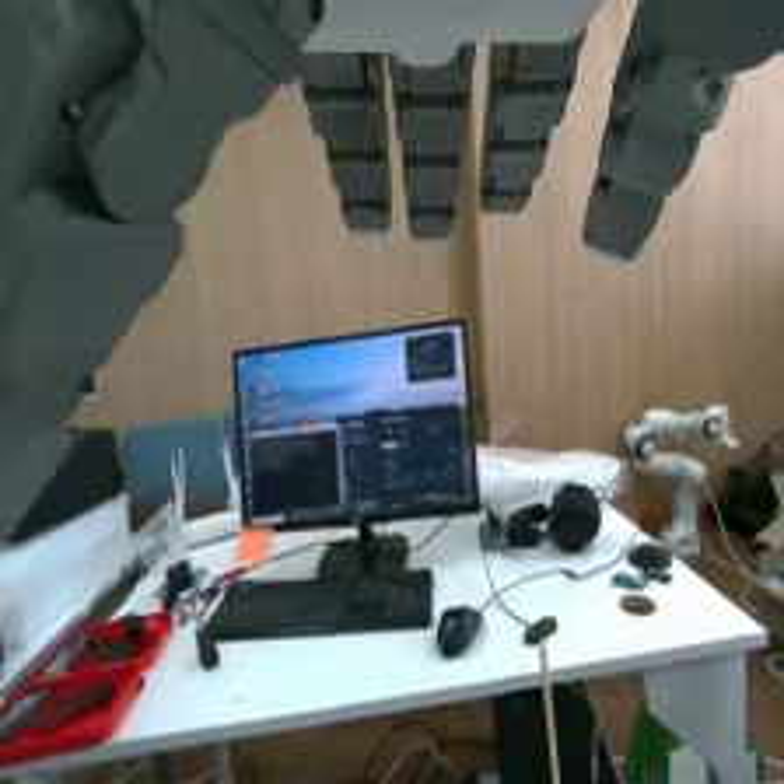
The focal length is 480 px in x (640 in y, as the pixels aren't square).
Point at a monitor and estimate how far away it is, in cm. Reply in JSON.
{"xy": [369, 428], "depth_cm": 108.4}
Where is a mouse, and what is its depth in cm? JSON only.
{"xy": [460, 628], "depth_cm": 79.2}
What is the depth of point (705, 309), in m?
2.771
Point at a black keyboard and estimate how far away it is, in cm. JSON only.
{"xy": [386, 603], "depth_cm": 92.0}
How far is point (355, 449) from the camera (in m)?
1.087
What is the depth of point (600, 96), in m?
2.538
